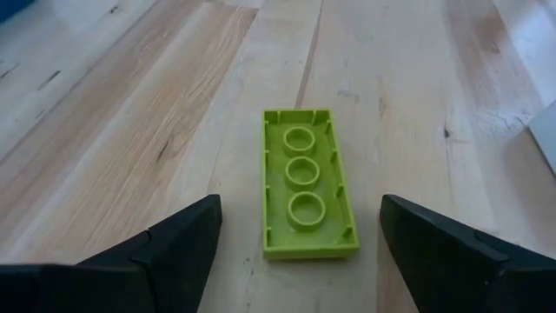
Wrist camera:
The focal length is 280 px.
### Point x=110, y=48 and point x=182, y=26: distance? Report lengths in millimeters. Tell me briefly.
The distance of point x=110, y=48 from point x=182, y=26 is about 47 mm.

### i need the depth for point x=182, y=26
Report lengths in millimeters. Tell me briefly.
Judging by eye, point x=182, y=26 is 189 mm from the camera.

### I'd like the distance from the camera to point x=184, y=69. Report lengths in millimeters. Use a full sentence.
Seen from the camera, point x=184, y=69 lies at a depth of 162 mm.

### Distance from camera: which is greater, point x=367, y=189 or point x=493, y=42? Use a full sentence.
Between point x=493, y=42 and point x=367, y=189, the one that lies farther from the camera is point x=493, y=42.

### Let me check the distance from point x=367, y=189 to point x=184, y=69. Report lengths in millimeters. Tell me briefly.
The 3D distance between point x=367, y=189 and point x=184, y=69 comes to 121 mm.

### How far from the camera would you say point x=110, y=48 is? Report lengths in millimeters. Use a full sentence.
Relative to the camera, point x=110, y=48 sits at a depth of 173 mm.

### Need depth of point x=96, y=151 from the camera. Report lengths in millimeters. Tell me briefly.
The depth at point x=96, y=151 is 127 mm.

